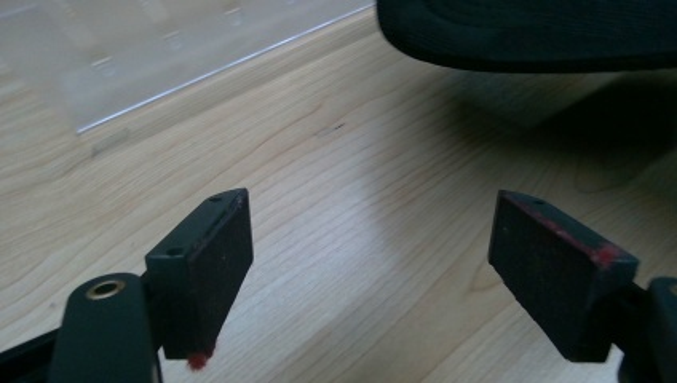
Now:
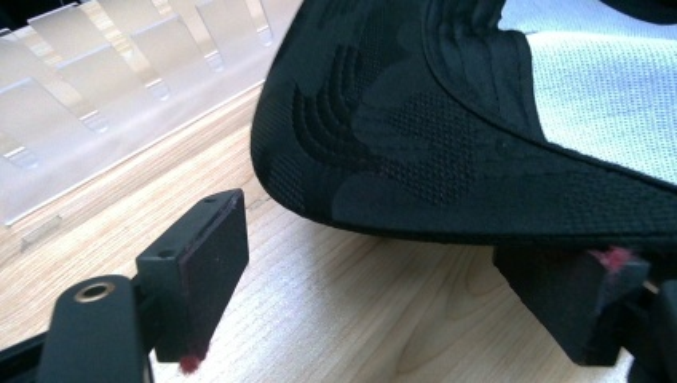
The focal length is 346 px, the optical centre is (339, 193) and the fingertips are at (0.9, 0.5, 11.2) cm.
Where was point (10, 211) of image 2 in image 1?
[81, 120]
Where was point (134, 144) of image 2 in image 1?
[202, 69]
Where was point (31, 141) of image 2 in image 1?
[115, 49]
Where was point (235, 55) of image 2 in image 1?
out of view
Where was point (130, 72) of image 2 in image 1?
out of view
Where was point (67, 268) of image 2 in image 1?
[137, 175]
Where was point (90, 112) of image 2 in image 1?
[173, 31]
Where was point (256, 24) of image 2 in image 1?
out of view
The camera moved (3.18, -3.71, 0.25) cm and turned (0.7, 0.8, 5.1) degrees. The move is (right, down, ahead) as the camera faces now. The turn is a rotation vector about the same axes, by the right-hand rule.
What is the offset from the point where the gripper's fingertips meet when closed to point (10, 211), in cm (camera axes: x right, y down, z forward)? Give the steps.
Match in image 1: (81, 120)
Lens distortion: small
Corrected for the turn = (81, 120) rotated by (-0.7, -0.8, -5.1) degrees = (69, 147)
Shift in y = 147 - 211 = -64 px
Pixels from centre = 147 - 193 = -46 px
Depth = (focal length · move down - pixels from centre · move ahead) / shift = (346 · (-3.71) - (-46) · 0.25) / (-64) = (-1283.66 - (-11.5)) / (-64) = -1272.16 / (-64) = 19.9 cm
Right of the camera ≈ -19.2 cm
Down from the camera ≈ 1.0 cm
From the fingertips = (right, down, depth) - fingertips = (-19.2, 1.0, 19.9) - (0.9, 0.5, 11.2) = (-20.1, 0.5, 8.7) cm
Between the fingers? no
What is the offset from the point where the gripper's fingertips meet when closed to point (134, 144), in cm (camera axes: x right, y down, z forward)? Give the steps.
Match in image 1: (202, 69)
Lens distortion: small
Corrected for the turn = (202, 69) rotated by (-0.7, -0.8, -5.1) degrees = (187, 86)
Shift in y = 86 - 144 = -58 px
Pixels from centre = 86 - 193 = -107 px
Depth = (focal length · move down - pixels from centre · move ahead) / shift = (346 · (-3.71) - (-107) · 0.25) / (-58) = (-1283.66 - (-26.75)) / (-58) = -1256.91 / (-58) = 21.7 cm
Right of the camera = (x - centre x) · depth / focal length = (134 - 339) · 21.7 / 346 = -12.9 cm
Down from the camera = (y - centre y) · depth / focal length = (144 - 193) · 21.7 / 346 = -3.1 cm
From the fingertips = (right, down, depth) - fingertips = (-12.9, -3.1, 21.7) - (0.9, 0.5, 11.2) = (-13.8, -3.6, 10.5) cm
Between the fingers? no
